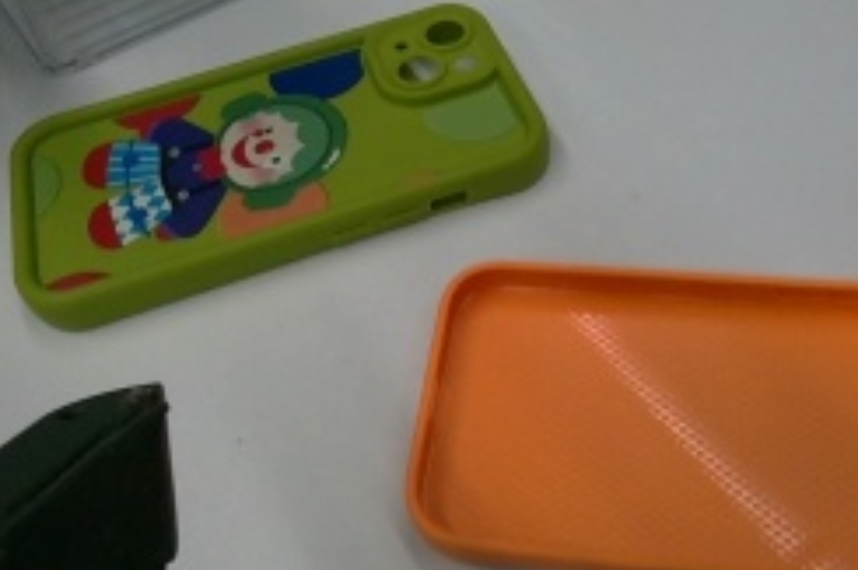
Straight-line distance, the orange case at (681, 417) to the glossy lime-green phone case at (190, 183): 0.149 m.
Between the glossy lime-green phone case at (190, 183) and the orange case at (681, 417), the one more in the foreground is the orange case.
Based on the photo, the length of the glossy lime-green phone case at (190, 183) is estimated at 0.149 m.
